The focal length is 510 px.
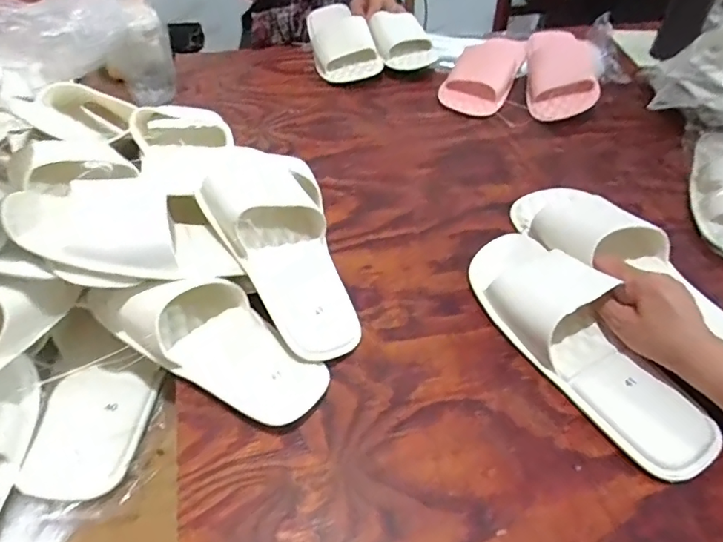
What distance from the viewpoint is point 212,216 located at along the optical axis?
463mm

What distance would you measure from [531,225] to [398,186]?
0.162 m

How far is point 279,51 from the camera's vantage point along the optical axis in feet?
2.886

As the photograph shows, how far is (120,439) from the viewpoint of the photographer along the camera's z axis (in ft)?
1.435

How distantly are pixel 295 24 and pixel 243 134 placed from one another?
0.489m

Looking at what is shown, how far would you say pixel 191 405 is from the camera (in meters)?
0.411

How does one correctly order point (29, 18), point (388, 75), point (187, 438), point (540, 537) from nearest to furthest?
1. point (540, 537)
2. point (187, 438)
3. point (29, 18)
4. point (388, 75)

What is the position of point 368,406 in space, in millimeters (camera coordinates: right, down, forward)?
(5, 111, 418)

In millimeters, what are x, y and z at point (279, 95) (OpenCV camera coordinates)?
(-125, -267, 760)

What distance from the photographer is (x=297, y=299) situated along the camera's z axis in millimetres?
443

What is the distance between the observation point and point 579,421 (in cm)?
41.7

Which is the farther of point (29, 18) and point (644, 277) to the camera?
point (29, 18)

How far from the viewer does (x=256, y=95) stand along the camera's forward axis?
0.755 metres

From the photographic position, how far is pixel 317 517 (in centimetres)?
36.2

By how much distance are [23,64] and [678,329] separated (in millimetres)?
807

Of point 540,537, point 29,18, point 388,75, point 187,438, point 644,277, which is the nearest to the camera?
point 540,537

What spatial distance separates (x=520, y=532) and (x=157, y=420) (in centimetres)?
31.5

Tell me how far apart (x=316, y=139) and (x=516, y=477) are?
19.53 inches

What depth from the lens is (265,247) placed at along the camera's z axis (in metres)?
0.467

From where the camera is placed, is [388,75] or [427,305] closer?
[427,305]

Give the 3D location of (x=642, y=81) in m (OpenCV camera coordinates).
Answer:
(0.460, -0.311, 0.820)

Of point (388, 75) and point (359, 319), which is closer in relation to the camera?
point (359, 319)

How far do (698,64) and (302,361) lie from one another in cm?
68.2
